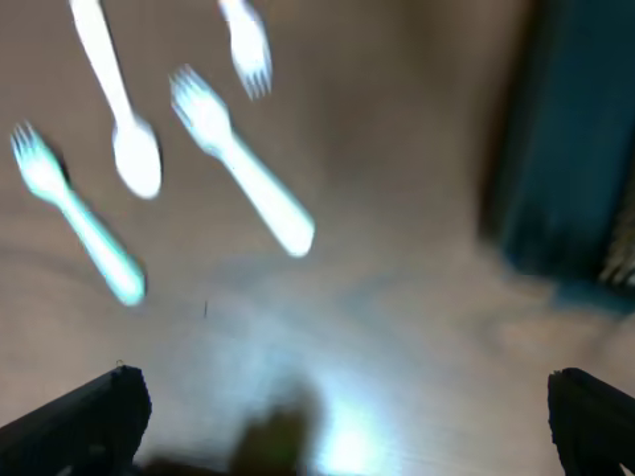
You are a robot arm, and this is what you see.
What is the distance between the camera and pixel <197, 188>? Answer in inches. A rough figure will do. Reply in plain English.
The estimated depth of pixel <197, 188> from the camera is 14 inches.
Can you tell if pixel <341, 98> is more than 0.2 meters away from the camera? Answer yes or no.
Yes
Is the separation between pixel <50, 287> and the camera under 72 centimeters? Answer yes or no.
Yes
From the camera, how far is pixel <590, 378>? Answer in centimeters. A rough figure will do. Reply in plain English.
The distance from the camera to pixel <590, 378> is 8 centimeters.
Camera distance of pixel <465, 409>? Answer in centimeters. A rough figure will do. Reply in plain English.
Pixel <465, 409> is at a depth of 35 centimeters.
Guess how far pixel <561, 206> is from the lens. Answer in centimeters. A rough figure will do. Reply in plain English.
Measured from the camera, pixel <561, 206> is 34 centimeters away.
